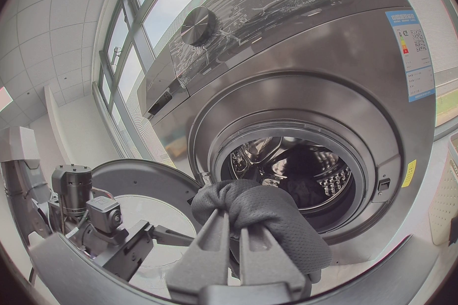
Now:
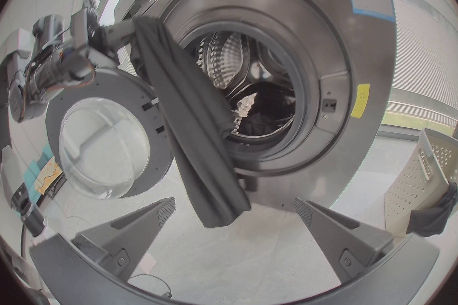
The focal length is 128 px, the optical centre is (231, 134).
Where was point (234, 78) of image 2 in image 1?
[266, 144]
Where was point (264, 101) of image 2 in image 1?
[298, 160]
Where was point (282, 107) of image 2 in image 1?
[319, 163]
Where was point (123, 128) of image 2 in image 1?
[171, 224]
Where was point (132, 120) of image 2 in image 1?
[177, 213]
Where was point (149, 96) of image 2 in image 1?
[194, 188]
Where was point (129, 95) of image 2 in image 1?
[172, 189]
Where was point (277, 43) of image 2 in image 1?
[340, 144]
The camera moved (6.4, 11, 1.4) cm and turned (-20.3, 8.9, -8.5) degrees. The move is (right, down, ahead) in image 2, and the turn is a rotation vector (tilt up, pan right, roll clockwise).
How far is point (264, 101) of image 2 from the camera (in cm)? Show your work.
Same point in image 1: (298, 160)
Lens distortion: too large to triangulate
Depth by eye ≈ 56.8 cm
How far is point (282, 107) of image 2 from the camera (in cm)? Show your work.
Same point in image 1: (319, 163)
Lens distortion: too large to triangulate
Depth by eye ≈ 54.4 cm
